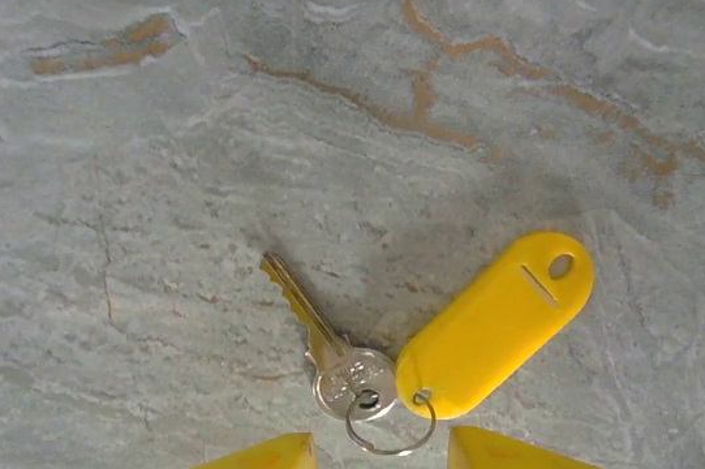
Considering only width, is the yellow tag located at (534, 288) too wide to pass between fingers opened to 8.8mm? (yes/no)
yes
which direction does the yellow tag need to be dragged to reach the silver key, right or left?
left
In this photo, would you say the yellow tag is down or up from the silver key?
up
